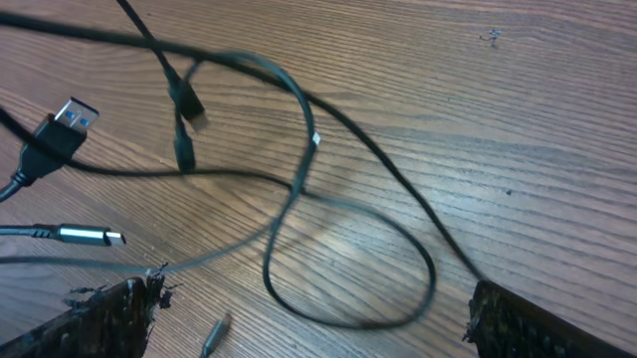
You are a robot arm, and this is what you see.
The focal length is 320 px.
> Kindly provide the distance between the USB plug at [70, 119] and the spot at [555, 189].
288 millimetres.
> Camera-to-USB plug at [70, 119] range?
137 millimetres.
> Which is nearer to us in this shot, the spot at [447, 51] or the spot at [247, 27]?
The spot at [447, 51].
> I'd like the distance from the camera to the spot at [555, 189].
224 millimetres.
> Pick the nearer of the spot at [292, 314] and the spot at [260, 134].
The spot at [292, 314].
> is the spot at [288, 284] further away than 600 millimetres from cam
(Y/N)
N.
> I want to know how far the spot at [376, 266] is from the camera.
250 millimetres.
